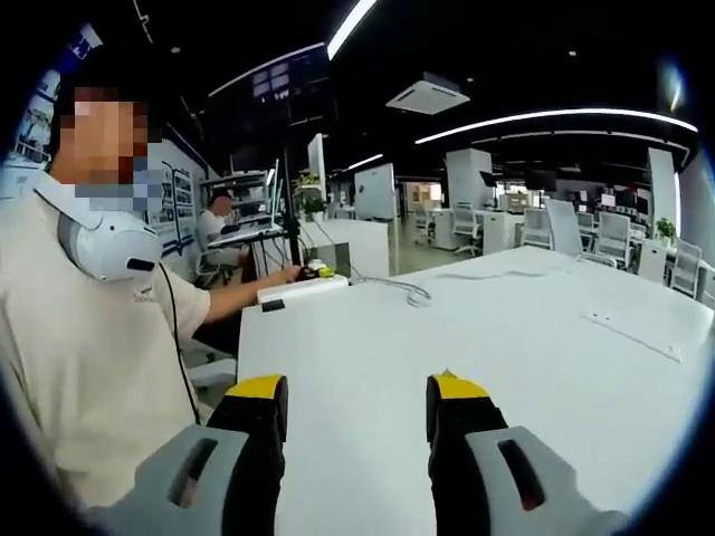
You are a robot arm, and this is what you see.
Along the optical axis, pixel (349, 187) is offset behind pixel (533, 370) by five hundred seventy-five centimetres.
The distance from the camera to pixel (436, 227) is four hundred thirty-two centimetres.
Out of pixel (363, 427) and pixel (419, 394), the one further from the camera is pixel (419, 394).
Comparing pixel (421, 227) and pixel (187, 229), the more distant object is pixel (421, 227).
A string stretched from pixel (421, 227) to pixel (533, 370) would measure four hundred ninety-eight centimetres.
